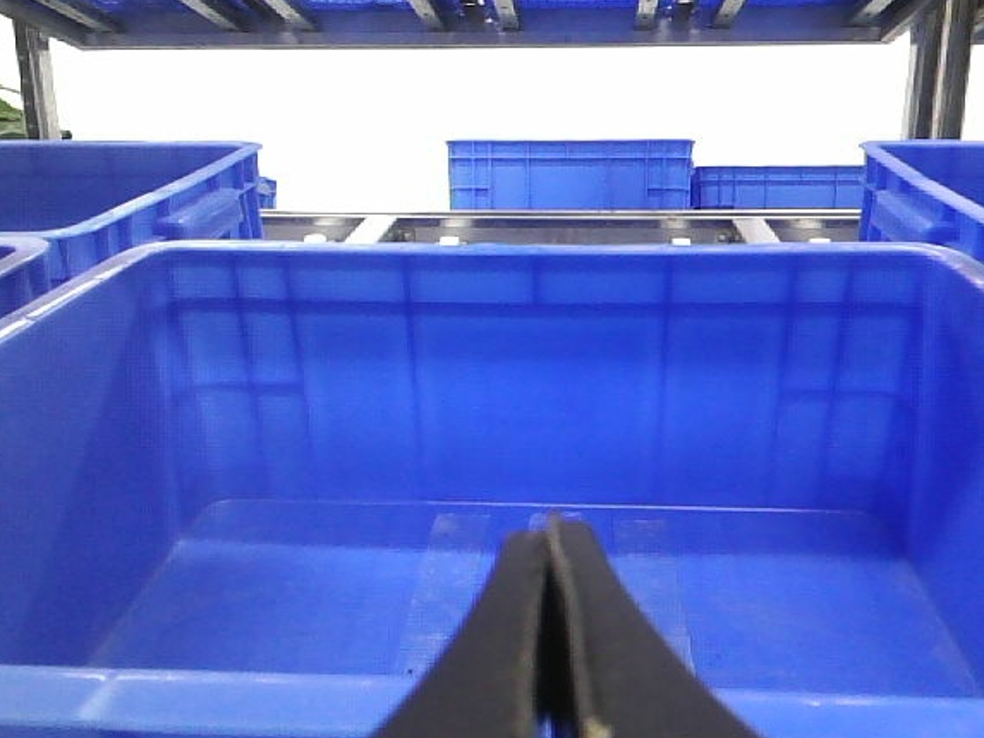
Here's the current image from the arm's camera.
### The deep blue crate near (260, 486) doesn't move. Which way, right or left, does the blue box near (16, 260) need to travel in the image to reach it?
right

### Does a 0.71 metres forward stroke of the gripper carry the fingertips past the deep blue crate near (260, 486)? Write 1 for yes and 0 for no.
1

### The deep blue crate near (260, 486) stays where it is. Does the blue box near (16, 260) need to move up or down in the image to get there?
down

